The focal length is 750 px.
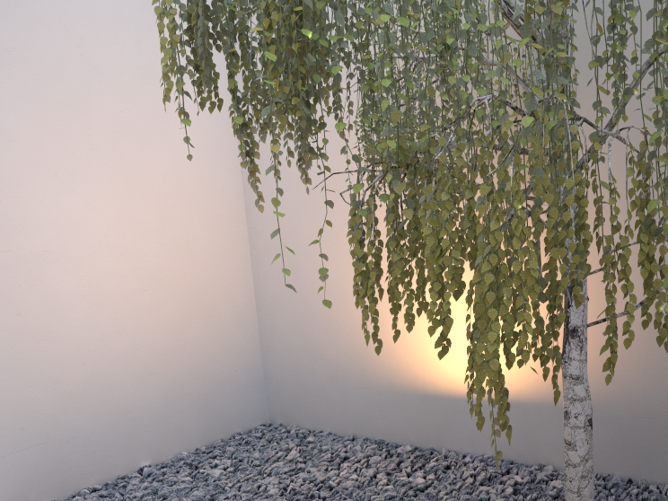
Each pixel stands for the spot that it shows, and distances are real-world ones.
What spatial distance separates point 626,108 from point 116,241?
2.50 m

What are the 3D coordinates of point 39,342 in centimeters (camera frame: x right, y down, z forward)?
(-129, 43, 374)

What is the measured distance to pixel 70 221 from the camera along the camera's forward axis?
3.86 m

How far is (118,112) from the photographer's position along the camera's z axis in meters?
4.05

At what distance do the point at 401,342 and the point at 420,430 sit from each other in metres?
0.46

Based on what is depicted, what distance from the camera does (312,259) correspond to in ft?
13.8

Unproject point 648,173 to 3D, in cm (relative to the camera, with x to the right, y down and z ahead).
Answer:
(65, -17, 152)

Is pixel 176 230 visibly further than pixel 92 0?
Yes

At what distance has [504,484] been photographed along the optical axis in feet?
10.3

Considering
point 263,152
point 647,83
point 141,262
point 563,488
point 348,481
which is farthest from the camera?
point 263,152

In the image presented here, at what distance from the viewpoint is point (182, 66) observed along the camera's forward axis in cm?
208

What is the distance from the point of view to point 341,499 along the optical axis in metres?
3.21

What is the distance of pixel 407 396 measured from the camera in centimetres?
381

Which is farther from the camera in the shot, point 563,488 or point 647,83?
point 563,488

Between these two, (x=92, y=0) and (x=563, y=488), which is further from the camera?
(x=92, y=0)

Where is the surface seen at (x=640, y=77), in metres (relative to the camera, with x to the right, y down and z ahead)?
(0.83, -0.49, 2.03)

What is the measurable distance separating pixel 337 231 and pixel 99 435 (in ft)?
4.94

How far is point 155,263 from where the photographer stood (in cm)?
415

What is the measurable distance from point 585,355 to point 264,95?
1.35 metres

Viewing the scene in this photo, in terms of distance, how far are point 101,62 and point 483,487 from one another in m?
2.70

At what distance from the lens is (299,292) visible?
14.1 ft

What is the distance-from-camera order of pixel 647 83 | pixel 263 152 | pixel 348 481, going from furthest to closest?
pixel 263 152 > pixel 348 481 > pixel 647 83

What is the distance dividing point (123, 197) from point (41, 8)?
877 mm
